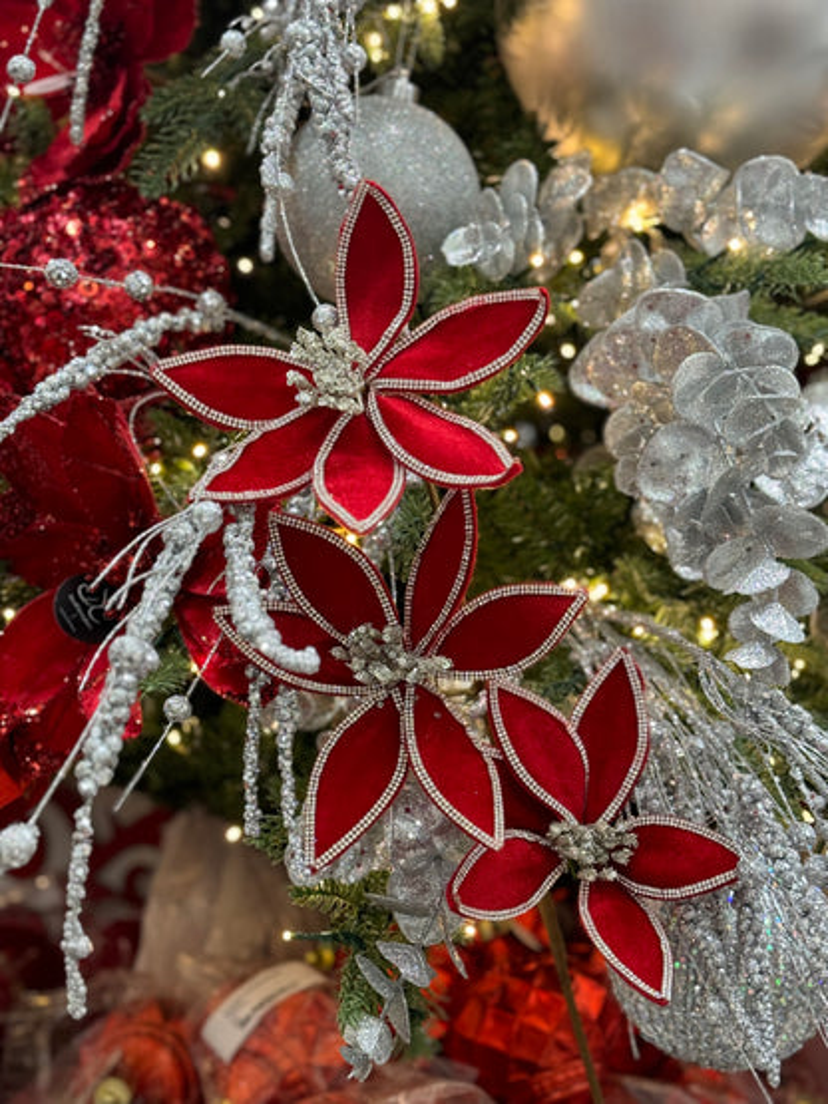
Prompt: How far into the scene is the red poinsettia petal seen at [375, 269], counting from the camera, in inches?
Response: About 33.1 inches from the camera.

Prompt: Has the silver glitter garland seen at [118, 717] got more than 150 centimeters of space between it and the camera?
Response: No

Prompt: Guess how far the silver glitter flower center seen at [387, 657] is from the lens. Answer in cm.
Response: 84.5 centimeters from the camera.

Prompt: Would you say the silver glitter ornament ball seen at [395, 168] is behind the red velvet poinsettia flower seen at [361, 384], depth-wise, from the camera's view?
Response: Yes

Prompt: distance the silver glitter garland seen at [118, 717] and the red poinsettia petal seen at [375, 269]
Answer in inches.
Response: Just about 10.9 inches.

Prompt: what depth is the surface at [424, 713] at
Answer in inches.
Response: Maybe 33.0 inches.

